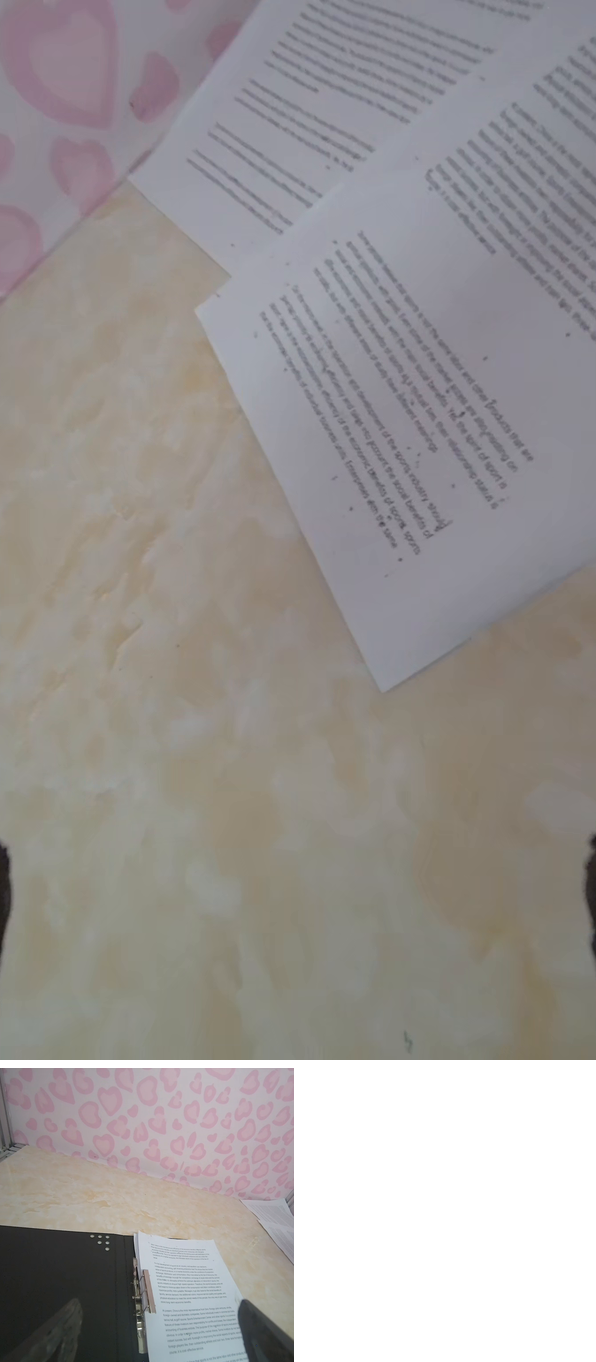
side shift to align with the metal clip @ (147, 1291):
left: 1.4 cm
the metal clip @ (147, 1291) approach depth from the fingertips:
11.7 cm
